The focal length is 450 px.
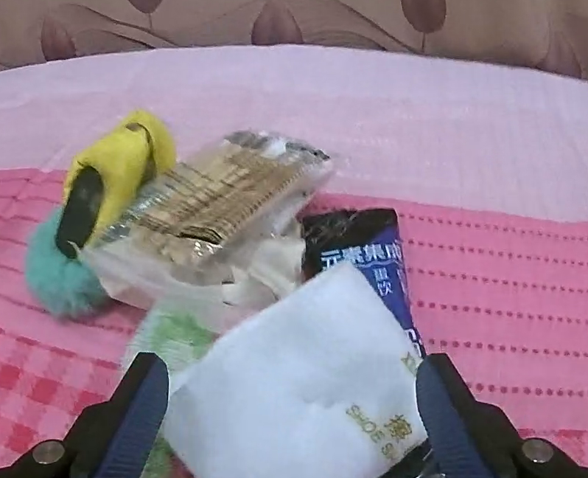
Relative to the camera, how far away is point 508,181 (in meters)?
0.274

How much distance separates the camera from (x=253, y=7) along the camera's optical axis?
1.300ft

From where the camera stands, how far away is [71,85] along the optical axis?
16.07 inches

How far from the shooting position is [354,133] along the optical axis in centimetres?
31.4

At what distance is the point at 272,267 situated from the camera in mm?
192

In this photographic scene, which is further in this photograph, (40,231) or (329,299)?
(40,231)

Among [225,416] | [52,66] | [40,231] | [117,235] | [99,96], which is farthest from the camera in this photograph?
[52,66]

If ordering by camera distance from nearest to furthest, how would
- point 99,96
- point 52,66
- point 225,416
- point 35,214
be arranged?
point 225,416 → point 35,214 → point 99,96 → point 52,66

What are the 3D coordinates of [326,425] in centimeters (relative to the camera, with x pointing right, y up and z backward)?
(0.9, -5.5, -12.6)

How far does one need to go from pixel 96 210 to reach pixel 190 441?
119 mm

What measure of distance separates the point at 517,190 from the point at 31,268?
29.1cm

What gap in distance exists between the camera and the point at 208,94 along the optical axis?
36.4 cm

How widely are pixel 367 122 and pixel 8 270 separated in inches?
10.33

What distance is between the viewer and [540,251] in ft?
0.746

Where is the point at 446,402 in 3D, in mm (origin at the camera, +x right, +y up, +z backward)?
(34, -36, -92)

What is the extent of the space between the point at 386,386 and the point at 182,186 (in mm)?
125

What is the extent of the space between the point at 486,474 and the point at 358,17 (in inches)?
15.65

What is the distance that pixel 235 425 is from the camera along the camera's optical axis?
0.407 ft

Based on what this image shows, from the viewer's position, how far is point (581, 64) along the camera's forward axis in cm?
34.5

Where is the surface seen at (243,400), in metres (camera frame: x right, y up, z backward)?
(-0.015, -0.047, -0.127)

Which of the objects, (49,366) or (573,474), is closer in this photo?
(573,474)

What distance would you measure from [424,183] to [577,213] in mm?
105

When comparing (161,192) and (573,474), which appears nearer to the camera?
(573,474)
